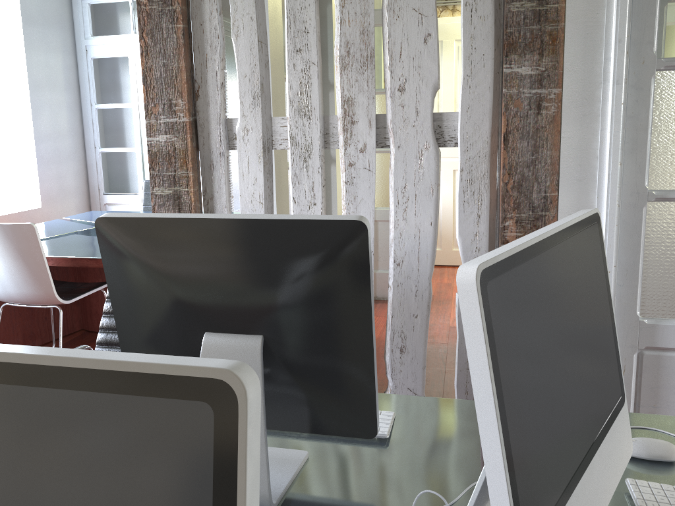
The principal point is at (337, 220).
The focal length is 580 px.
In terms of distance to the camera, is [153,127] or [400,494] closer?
[400,494]

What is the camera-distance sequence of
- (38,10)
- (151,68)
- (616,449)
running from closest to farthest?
1. (616,449)
2. (151,68)
3. (38,10)

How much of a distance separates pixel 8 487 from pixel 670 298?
2.03 metres

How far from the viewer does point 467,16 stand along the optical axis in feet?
6.26

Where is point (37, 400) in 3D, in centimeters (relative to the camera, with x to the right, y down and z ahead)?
(-20, 12, 38)

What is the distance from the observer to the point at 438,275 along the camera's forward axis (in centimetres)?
527

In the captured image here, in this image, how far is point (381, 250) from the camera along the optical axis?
4.51 meters

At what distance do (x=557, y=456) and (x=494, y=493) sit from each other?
5.8 inches

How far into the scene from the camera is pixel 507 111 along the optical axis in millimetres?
1885

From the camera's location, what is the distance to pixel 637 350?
77.9 inches

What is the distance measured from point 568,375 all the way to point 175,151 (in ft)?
5.66

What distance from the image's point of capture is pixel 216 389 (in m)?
0.35

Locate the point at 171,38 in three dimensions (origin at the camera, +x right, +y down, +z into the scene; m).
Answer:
(-0.59, -0.65, 2.09)

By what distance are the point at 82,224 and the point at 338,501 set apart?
3.98 metres

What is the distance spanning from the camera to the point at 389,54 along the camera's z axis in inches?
77.9

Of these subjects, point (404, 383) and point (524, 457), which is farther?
point (404, 383)

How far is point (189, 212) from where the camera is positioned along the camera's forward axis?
219 cm

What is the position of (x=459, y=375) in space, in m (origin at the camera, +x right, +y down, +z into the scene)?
(0.44, 0.56, 2.11)

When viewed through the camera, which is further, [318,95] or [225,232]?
[318,95]

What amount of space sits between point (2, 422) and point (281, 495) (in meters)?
0.70

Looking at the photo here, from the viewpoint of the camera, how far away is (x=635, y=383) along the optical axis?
6.55 feet

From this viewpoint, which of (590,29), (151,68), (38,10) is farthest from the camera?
(38,10)

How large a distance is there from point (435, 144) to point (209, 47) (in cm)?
89
